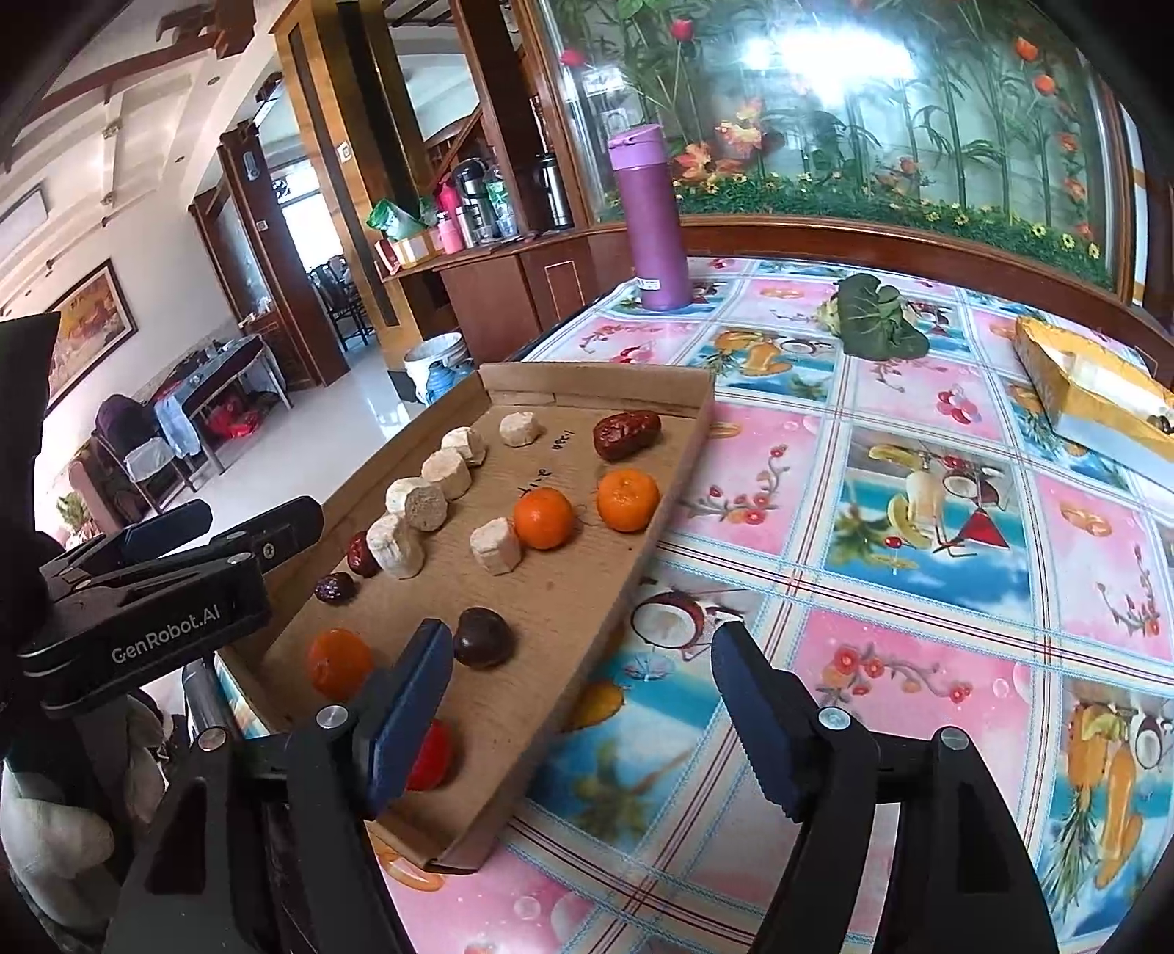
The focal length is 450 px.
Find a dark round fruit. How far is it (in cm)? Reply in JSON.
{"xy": [483, 637], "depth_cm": 18.0}
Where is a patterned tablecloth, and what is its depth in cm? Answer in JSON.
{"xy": [954, 588], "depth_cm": 15.7}
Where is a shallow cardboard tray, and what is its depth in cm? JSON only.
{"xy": [580, 661], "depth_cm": 14.9}
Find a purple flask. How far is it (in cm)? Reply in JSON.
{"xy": [654, 221], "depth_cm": 40.8}
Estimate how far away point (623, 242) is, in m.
1.250
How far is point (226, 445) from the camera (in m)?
2.908
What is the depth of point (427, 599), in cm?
22.7
